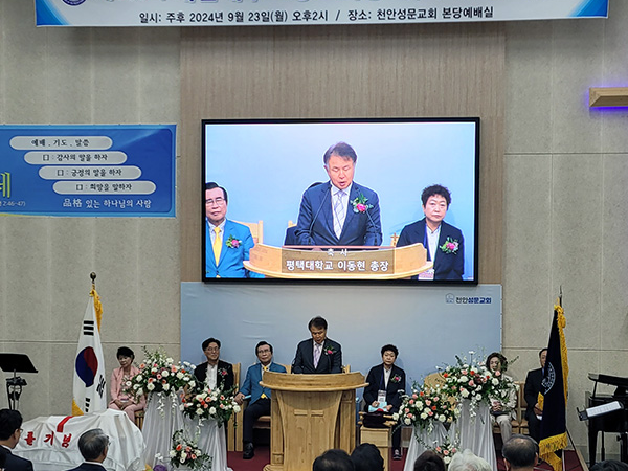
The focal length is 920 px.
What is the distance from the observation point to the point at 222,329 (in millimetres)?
10080

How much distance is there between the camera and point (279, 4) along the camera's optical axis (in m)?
9.88

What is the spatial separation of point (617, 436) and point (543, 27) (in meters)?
4.41

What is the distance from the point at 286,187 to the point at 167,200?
4.54ft

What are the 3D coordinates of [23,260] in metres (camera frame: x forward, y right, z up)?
(10.55, -3.30, -0.29)

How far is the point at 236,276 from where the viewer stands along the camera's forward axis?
10.0m

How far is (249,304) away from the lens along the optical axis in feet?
33.0

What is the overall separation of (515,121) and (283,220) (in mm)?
2713

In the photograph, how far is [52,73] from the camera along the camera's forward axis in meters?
10.6

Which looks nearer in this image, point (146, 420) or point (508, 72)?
point (146, 420)

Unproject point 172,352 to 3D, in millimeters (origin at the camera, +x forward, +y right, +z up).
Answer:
(10306, -1594, -1316)

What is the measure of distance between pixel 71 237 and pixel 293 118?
2.87 metres

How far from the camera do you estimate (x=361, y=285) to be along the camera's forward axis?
32.4 feet

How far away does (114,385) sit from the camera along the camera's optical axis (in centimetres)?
936

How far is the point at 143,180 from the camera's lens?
10.4m

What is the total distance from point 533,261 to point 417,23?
9.27 ft

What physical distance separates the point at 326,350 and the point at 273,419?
4.09 ft

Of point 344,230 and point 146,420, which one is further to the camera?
point 344,230

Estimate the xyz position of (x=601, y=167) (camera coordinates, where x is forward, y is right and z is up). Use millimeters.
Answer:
(9683, 3057, 717)

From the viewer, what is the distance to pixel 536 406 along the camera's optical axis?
29.6ft
